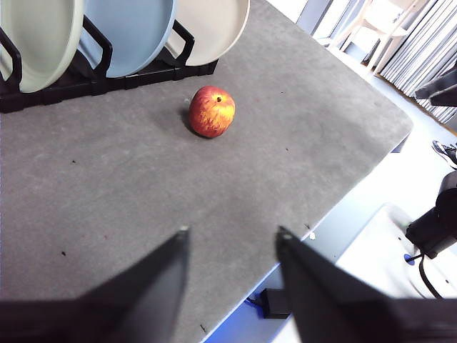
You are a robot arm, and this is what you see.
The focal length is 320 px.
Query: The apple width?
Result: approximately 6.9 centimetres
Query: distance the green plate at (36, 40) and the apple at (211, 110)
Result: approximately 24.0 centimetres
Query: Quick one: depth of the green plate?
Result: approximately 41.7 centimetres
